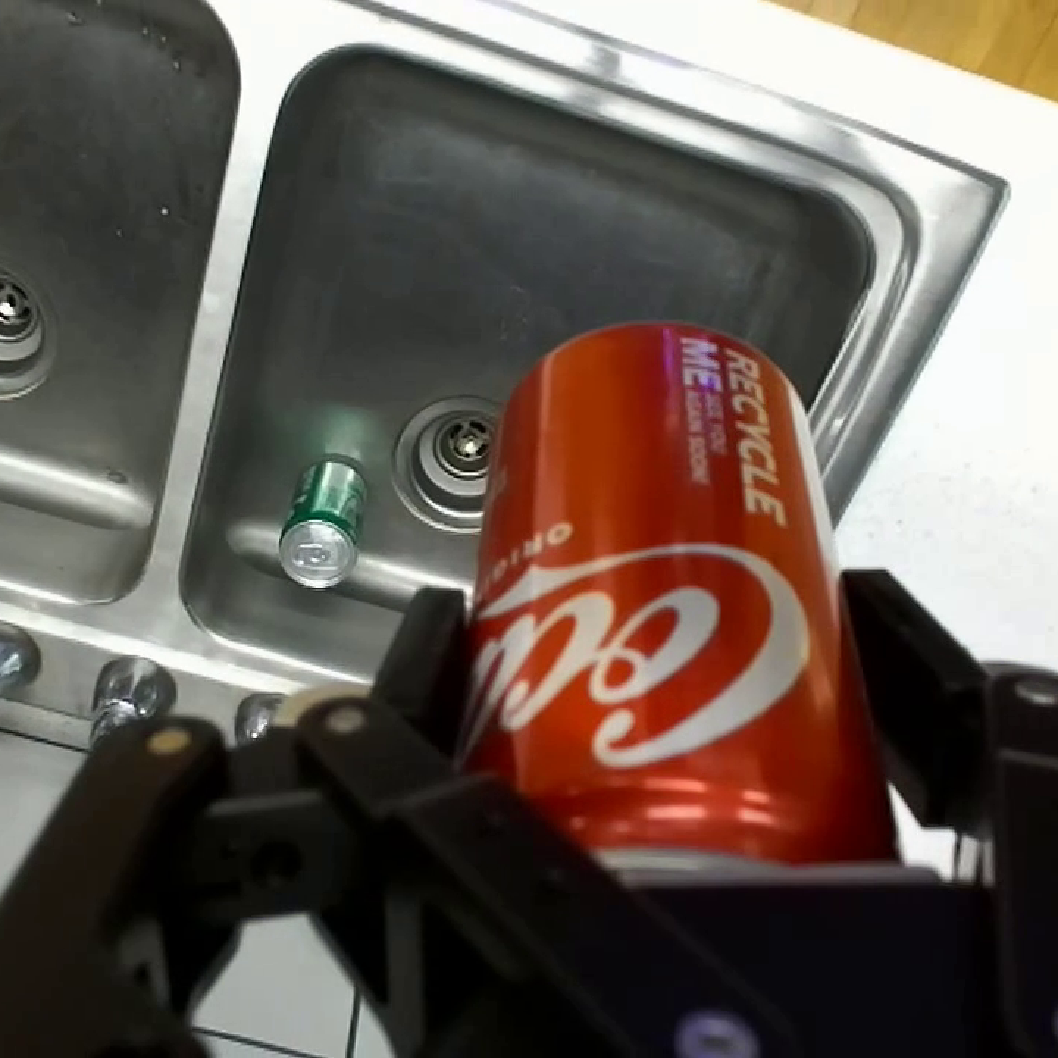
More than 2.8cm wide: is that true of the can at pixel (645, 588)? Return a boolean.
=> True
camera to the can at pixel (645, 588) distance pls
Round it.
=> Around 14cm.
